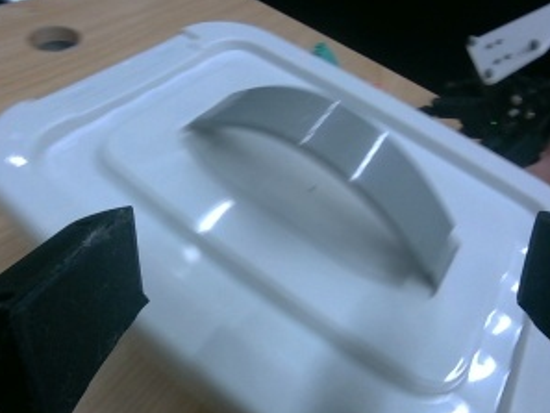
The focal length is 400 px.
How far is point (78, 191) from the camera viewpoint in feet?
0.535

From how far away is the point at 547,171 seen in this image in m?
0.334

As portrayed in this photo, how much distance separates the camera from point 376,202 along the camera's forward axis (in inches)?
5.63

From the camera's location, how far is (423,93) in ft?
1.532

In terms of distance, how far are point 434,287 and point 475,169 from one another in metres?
0.083

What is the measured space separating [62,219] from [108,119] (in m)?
0.063

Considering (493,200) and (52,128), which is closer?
(52,128)

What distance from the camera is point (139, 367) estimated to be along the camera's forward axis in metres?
0.236

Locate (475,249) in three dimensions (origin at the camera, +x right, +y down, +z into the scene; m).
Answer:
(0.092, 0.020, 0.180)

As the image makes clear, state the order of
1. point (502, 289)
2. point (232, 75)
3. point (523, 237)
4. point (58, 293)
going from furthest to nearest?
point (232, 75)
point (523, 237)
point (502, 289)
point (58, 293)

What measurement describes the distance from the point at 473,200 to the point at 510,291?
0.165ft

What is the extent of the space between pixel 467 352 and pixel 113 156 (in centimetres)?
16.3

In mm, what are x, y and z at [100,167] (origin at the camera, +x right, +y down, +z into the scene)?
(-74, -16, 173)

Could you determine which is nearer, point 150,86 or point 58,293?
point 58,293

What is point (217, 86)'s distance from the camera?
0.223 metres

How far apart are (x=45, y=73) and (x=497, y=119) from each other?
41.4 cm

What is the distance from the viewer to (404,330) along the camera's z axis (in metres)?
0.146

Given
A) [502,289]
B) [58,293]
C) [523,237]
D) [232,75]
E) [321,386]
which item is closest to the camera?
[58,293]

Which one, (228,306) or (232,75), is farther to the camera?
(232,75)

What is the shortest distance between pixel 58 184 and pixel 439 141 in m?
0.184

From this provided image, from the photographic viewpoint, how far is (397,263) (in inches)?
6.40

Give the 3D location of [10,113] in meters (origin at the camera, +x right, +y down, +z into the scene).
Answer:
(-0.115, -0.040, 0.180)

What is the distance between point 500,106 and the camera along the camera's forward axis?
31.4 centimetres
